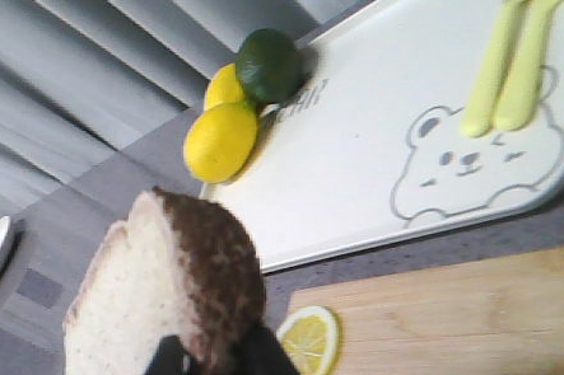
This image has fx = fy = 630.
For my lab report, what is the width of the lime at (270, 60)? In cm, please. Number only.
6.4
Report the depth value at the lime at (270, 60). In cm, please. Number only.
59.0
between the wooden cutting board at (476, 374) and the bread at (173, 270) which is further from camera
wooden cutting board
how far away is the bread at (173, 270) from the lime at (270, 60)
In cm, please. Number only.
50.6
